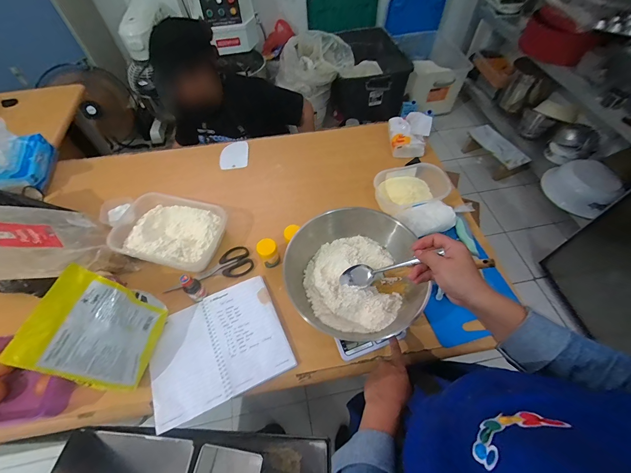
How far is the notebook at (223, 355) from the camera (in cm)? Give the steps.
Endpoints: (151, 388), (280, 321)
True size: about 29.1 cm
Apparent size = sqrt((280 - 151)^2 + (388 - 321)^2) = 145 px
Focal length: about 290 px
Distance = focal length * true size / apparent size = 290 * 29.1 / 145 = 58.2 cm
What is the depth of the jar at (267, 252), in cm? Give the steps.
Endpoints: (261, 239), (277, 265)
True size: about 7.0 cm
Apparent size = sqrt((277 - 261)^2 + (265 - 239)^2) = 31 px
Distance = focal length * true size / apparent size = 290 * 7.0 / 31 = 65.5 cm
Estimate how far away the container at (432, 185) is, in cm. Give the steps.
Endpoints: (375, 196), (446, 174)
True size: about 20.0 cm
Apparent size = sqrt((446 - 375)^2 + (196 - 174)^2) = 74 px
Distance = focal length * true size / apparent size = 290 * 20.0 / 74 = 78.4 cm
